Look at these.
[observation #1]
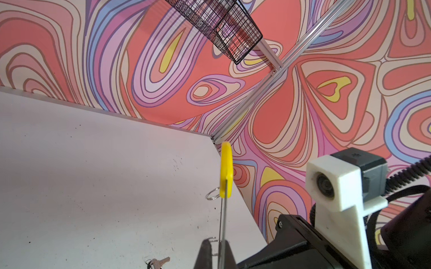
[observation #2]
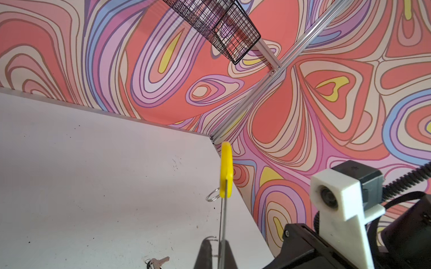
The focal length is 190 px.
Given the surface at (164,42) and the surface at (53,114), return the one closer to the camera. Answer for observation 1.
the surface at (53,114)
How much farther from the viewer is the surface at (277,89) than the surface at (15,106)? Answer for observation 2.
~45.2 cm
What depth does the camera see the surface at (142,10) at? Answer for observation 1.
~49.4 cm
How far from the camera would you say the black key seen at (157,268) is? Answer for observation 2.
~40.4 cm
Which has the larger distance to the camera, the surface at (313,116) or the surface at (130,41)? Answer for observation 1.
the surface at (313,116)
